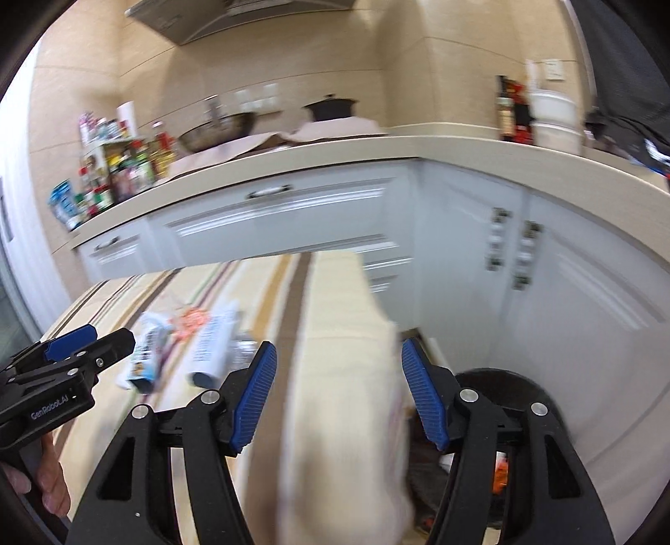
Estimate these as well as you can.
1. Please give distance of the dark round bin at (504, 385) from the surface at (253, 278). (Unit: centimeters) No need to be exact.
47cm
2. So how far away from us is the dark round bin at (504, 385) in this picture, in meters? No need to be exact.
0.36m
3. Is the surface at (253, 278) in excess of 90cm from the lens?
No
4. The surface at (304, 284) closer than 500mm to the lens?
Yes
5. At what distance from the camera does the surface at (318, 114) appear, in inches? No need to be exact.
30in
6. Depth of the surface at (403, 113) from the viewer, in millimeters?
861mm
